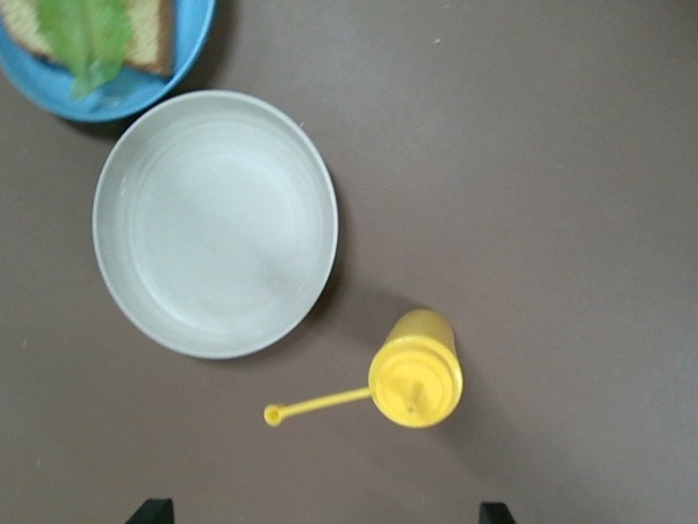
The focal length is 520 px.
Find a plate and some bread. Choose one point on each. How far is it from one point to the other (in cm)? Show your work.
Plate: at (218, 214), depth ≈ 40.9 cm
Bread: at (149, 57), depth ≈ 39.0 cm
Offset in the image plane ≈ 12.5 cm
Depth offset = 40.9 - 39.0 = 1.9 cm
Distance = √(offset in the image plane² + depth offset²) = √(12.5² + 1.9²) = 12.6 cm
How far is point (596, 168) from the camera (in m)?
0.364
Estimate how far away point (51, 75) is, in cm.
41.0
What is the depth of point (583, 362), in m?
0.378
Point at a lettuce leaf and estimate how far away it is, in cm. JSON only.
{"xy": [86, 32], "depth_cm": 38.1}
